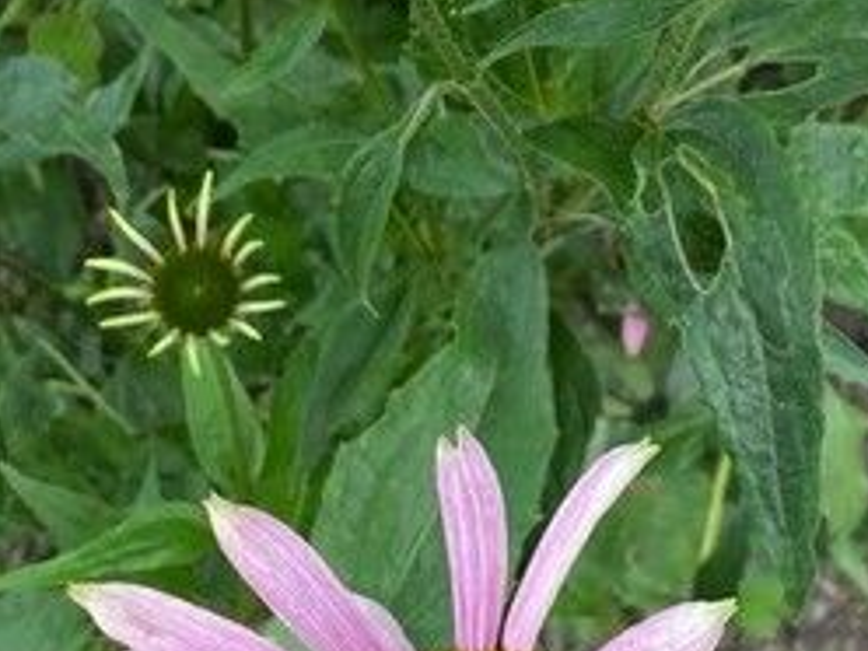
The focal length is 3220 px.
<question>Depth to the green stem @ (439, 26), please.
A: 0.424 m
B: 1.025 m
C: 0.659 m</question>
<answer>A</answer>
<question>I'm wondering how far the green leaf @ (743, 316) is from the green stem @ (439, 26).
A: 0.058 m
B: 0.185 m
C: 0.104 m
D: 0.331 m</question>
<answer>A</answer>
